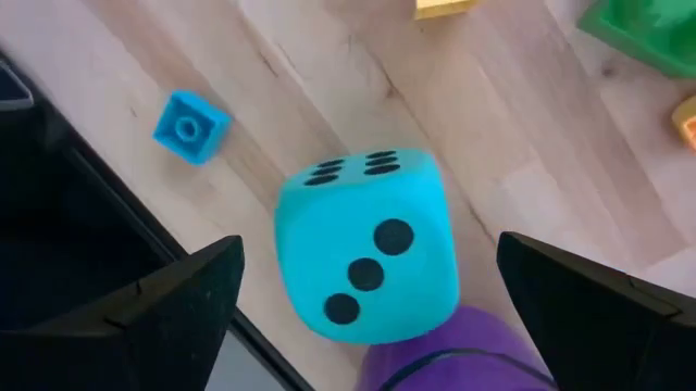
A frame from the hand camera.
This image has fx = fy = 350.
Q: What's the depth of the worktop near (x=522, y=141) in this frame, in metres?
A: Estimated at 0.210 metres.
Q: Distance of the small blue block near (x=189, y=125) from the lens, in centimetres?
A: Roughly 21.0 centimetres from the viewpoint.
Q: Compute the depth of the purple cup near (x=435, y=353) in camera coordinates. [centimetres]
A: The camera is 15.8 centimetres from the purple cup near (x=435, y=353).
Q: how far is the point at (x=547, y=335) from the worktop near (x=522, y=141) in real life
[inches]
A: approx 5.9 inches
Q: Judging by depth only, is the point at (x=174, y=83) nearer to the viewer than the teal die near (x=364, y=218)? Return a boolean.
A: false
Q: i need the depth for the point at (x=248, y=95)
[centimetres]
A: 21.8 centimetres.
